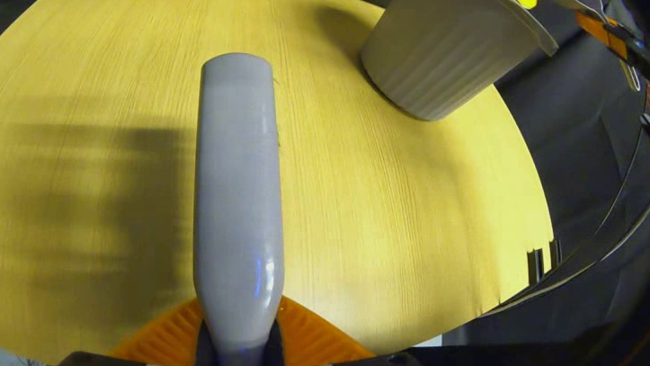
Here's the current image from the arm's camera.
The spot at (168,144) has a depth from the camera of twenty-three centimetres.
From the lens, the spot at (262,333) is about ten centimetres away.
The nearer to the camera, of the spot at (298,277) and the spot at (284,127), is the spot at (298,277).
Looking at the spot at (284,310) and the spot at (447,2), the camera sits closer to the spot at (284,310).
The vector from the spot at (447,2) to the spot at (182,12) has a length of thirty-seven centimetres.
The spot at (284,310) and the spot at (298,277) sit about twelve centimetres from each other.
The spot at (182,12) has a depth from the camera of thirty-two centimetres.
